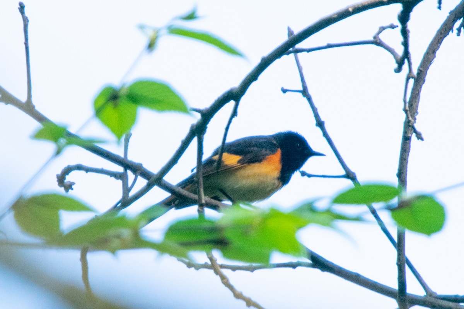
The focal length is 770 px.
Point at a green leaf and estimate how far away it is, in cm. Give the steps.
Location: (260, 234)
Edge pixels: (224, 233), (304, 225)
Size in the image = √((304 − 224)² + (233 − 225)²) = 80 px
Actual size ≈ 4.0 cm
Depth = focal length × actual size ÷ size in the image = 770 × 4.0 ÷ 80 = 38.5 cm
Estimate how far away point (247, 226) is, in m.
0.383
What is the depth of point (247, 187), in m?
0.836
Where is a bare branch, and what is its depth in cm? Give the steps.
Location: (346, 168)
Edge pixels: (288, 29), (426, 291)
Size in the image = √((426 − 288)² + (291 − 29)²) = 296 px
Actual size ≈ 21.8 cm
Depth = focal length × actual size ÷ size in the image = 770 × 21.8 ÷ 296 = 56.7 cm
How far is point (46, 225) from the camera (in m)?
0.393
